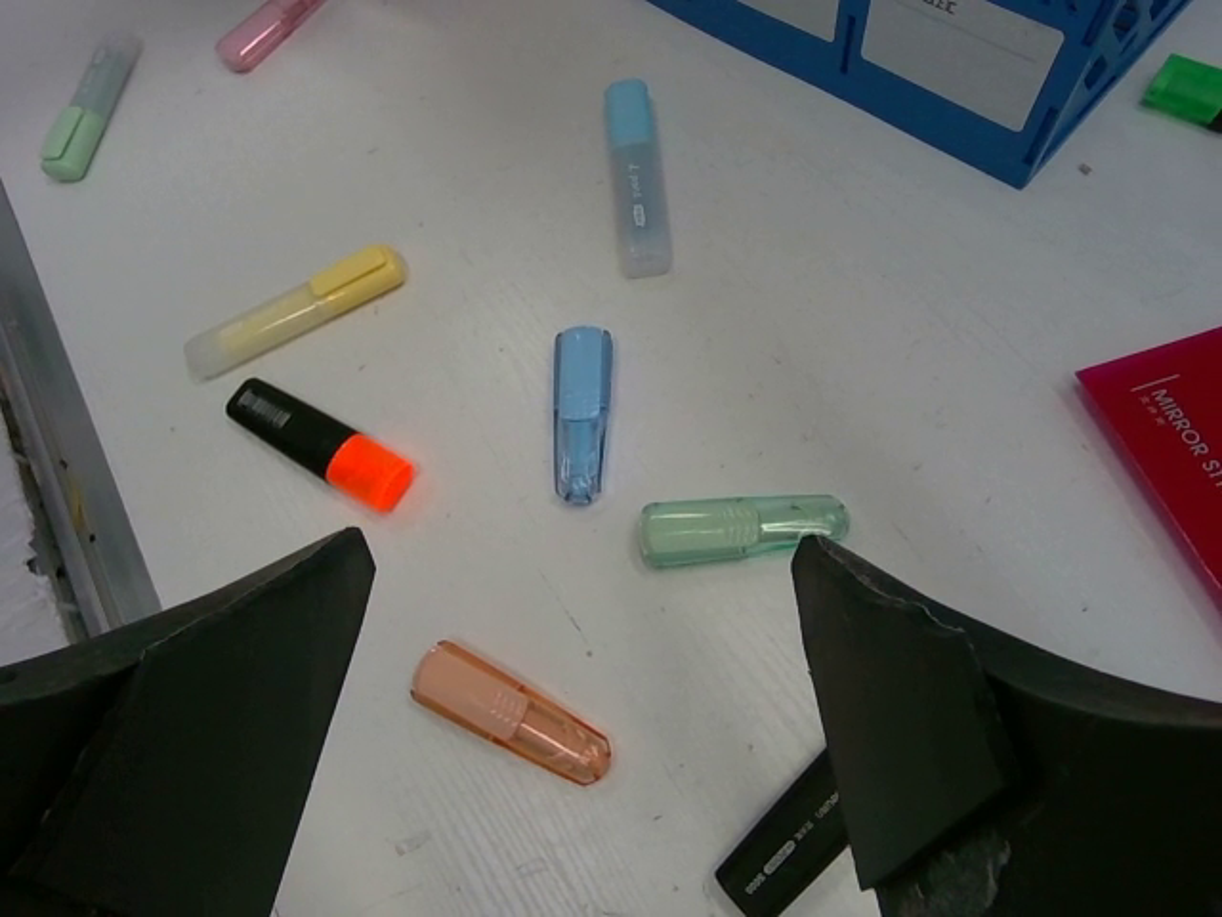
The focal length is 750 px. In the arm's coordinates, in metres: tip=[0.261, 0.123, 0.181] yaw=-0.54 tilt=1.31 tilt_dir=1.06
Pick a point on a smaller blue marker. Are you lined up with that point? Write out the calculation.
Smaller blue marker: pixel (583, 348)
Going straight down, the gripper lands at: (643, 679)
Error right in the picture ≈ -0.024 m
Error up in the picture ≈ 0.147 m
Picture right, in the arm's axes = (cos(yaw), sin(yaw)) = (cos(-0.54), sin(-0.54)) = (0.858, -0.514)
Picture up, in the arm's axes = (-sin(yaw), cos(yaw)) = (0.514, 0.858)
Move = error right · picture right + error up · picture up = -0.024 · (0.858, -0.514) + 0.147 · (0.514, 0.858) = (0.055, 0.138) m
Target = tip + move = (0.261, 0.123) + (0.055, 0.138) = (0.316, 0.261) m
Length of the move = √(0.055² + 0.138²) = 0.149 m
Lined up (within 0.02 m)? 0.149 ≥ 0.02, so no
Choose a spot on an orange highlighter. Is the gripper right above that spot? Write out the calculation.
Orange highlighter: pixel (354, 463)
Going straight down, the gripper lands at: (643, 679)
Error right in the picture ≈ -0.128 m
Error up in the picture ≈ 0.095 m
Picture right, in the arm's axes = (cos(yaw), sin(yaw)) = (cos(-0.54), sin(-0.54)) = (0.858, -0.514)
Picture up, in the arm's axes = (-sin(yaw), cos(yaw)) = (0.514, 0.858)
Move = error right · picture right + error up · picture up = -0.128 · (0.858, -0.514) + 0.095 · (0.514, 0.858) = (-0.061, 0.147) m
Target = tip + move = (0.261, 0.123) + (-0.061, 0.147) = (0.200, 0.270) m
Length of the move = √((-0.061)² + 0.147²) = 0.159 m
Lined up (within 0.02 m)? 0.159 ≥ 0.02, so no
